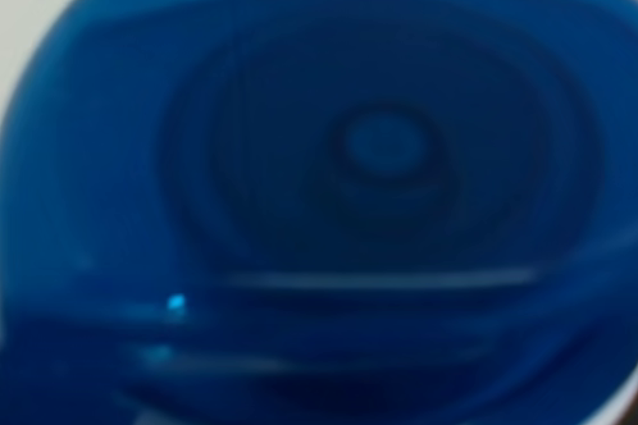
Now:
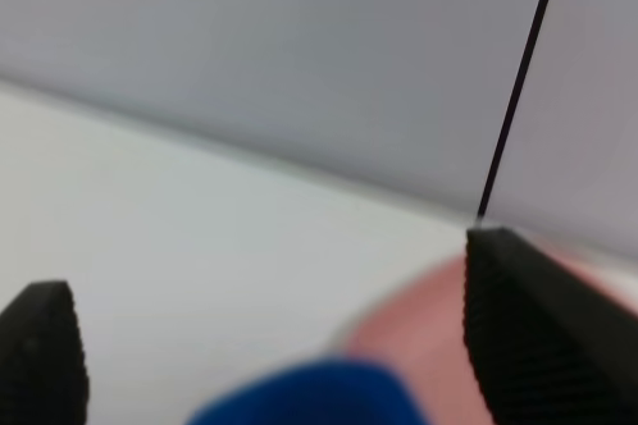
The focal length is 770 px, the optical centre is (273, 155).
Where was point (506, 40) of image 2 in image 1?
out of view
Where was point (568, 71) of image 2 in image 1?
out of view
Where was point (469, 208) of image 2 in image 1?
out of view
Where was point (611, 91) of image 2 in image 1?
out of view
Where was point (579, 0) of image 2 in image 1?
out of view
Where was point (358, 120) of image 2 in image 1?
out of view
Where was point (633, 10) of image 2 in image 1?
out of view
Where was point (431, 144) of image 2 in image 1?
out of view
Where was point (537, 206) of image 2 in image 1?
out of view
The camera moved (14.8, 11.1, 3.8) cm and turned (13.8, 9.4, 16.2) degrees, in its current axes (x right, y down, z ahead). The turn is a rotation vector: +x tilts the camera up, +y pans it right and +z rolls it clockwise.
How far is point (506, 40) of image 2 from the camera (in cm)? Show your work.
Same point in image 1: out of view, so can't triangulate
Estimated depth ≈ 38.6 cm
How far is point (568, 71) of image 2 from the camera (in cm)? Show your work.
Same point in image 1: out of view, so can't triangulate
Estimated depth ≈ 38.4 cm
